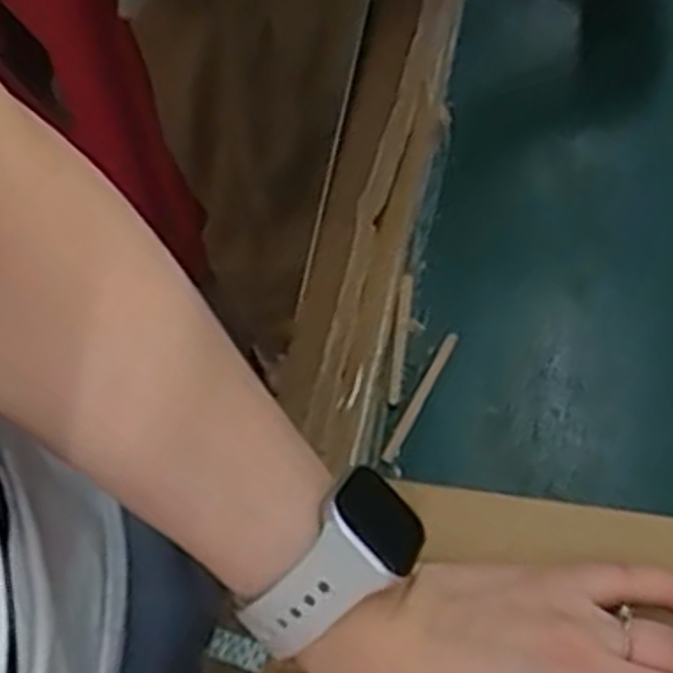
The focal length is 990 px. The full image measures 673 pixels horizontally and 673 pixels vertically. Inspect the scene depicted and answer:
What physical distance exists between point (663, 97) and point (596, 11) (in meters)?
0.077

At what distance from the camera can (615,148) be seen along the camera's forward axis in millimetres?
699

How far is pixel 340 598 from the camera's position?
0.328m

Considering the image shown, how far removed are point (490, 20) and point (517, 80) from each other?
0.050 m

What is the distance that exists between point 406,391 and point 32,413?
0.838 feet

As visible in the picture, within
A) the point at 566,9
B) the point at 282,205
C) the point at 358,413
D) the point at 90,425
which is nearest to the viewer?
the point at 90,425

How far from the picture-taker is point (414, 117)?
624 millimetres

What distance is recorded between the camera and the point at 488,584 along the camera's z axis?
360mm

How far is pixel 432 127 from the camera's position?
2.071 feet

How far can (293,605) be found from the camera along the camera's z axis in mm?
331

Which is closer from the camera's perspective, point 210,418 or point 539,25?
point 210,418

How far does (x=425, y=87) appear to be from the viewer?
634mm

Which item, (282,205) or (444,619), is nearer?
(444,619)

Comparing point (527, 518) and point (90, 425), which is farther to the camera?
point (527, 518)

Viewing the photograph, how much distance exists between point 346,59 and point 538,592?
1.583ft

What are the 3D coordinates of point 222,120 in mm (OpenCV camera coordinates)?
(-87, -170, 806)

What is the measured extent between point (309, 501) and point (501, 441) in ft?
0.684

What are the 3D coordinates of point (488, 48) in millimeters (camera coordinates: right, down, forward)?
(118, -223, 761)

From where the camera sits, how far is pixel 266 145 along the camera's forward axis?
31.81 inches

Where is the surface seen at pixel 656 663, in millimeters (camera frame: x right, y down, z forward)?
(111, 114, 333)

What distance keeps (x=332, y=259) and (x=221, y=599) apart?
0.669 feet

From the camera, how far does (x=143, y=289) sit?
1.101ft

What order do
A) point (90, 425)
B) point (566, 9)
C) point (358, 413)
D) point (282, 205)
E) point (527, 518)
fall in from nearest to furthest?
point (90, 425) → point (527, 518) → point (358, 413) → point (566, 9) → point (282, 205)
